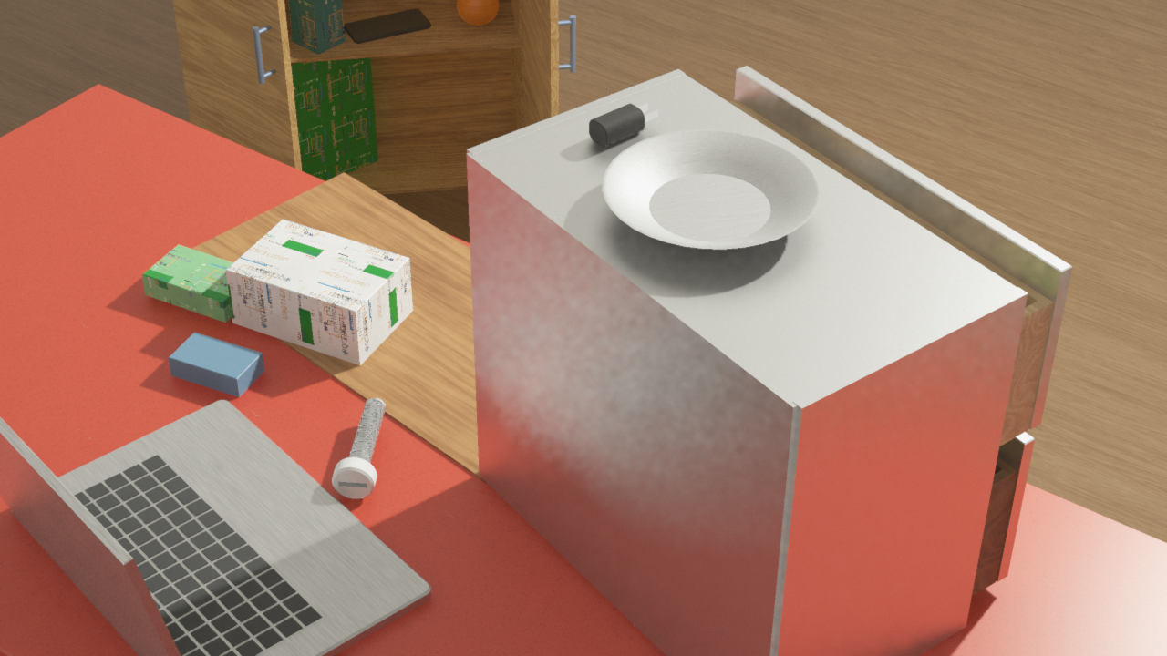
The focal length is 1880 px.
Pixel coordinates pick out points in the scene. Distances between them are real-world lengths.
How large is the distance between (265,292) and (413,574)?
379mm

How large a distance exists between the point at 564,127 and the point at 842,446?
38.4 cm

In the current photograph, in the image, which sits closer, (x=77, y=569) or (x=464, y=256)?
(x=77, y=569)

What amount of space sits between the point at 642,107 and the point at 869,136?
96.15 inches

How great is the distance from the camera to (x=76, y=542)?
56.61 inches

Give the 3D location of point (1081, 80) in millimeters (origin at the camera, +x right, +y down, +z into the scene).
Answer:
(1082, -537, 4073)

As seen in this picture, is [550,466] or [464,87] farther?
[464,87]

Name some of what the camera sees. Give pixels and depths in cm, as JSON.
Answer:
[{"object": "box", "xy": [320, 291], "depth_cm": 180.1}, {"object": "plug", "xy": [619, 124], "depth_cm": 148.6}]

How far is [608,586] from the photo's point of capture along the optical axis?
5.119 ft

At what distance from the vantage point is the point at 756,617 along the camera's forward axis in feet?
4.525

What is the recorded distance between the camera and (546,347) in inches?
58.80

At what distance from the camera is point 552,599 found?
5.167ft

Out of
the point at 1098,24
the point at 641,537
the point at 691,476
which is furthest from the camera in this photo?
the point at 1098,24

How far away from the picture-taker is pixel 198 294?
1.865 metres

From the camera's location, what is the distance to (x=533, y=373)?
1.528m

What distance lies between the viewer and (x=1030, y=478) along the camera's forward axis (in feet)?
10.017

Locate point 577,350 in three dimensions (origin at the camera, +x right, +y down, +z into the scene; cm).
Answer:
(-0.5, 1.7, 145.3)

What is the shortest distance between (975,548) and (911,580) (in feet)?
0.239
